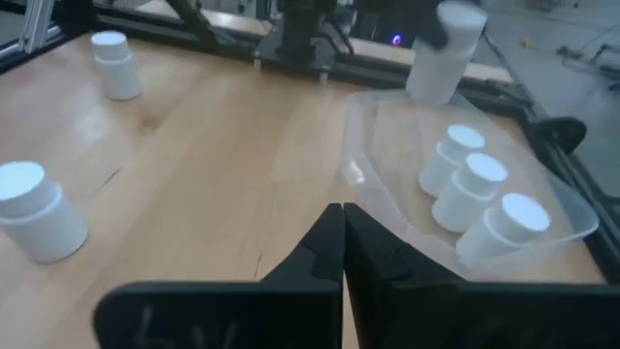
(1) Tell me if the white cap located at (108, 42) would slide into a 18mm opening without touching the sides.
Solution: No
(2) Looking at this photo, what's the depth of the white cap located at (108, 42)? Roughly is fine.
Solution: 35cm
